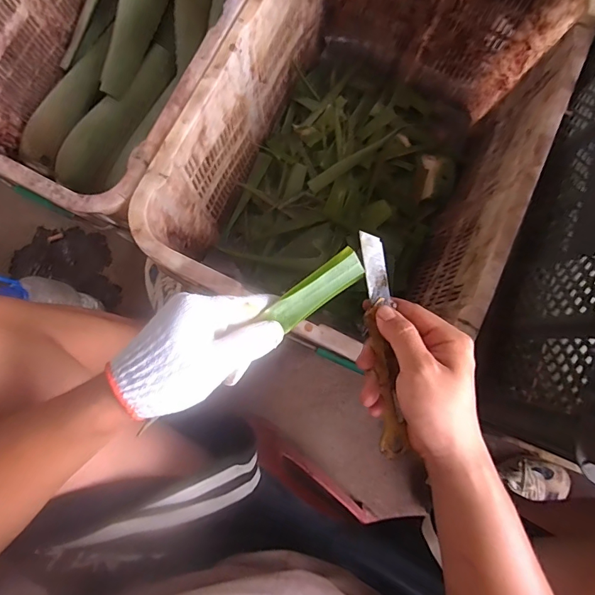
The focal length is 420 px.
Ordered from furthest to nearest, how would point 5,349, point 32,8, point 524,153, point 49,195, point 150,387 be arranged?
point 32,8 → point 524,153 → point 49,195 → point 5,349 → point 150,387

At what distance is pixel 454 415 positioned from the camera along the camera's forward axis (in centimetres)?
30.7

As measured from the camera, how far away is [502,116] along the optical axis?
0.772 meters

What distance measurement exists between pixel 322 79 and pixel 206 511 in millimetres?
867

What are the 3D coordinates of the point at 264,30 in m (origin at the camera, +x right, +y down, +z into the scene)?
(-0.053, -0.418, 0.622)

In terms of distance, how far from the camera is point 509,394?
1.736 feet

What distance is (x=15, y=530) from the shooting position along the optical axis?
35.0 centimetres

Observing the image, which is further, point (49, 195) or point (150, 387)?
point (49, 195)

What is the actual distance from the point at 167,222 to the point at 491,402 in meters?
0.522

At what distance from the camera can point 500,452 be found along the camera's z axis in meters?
0.920

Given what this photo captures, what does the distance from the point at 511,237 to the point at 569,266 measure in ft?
0.277

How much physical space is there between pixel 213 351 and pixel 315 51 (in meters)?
0.843

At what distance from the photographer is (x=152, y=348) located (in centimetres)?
29.5

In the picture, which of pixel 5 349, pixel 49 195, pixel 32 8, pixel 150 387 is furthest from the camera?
pixel 32 8

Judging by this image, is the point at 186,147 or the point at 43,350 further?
the point at 186,147

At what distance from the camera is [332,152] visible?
835mm

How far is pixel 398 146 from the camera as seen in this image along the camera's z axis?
2.831 ft

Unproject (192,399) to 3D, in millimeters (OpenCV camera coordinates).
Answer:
(-78, 75, 311)

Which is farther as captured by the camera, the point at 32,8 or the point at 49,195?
the point at 32,8

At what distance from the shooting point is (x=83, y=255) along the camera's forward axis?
0.895 metres

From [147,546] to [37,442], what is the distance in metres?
0.176

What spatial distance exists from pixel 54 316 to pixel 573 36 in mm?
813

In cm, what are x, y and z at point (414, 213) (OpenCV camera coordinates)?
(25.1, -18.2, 89.0)
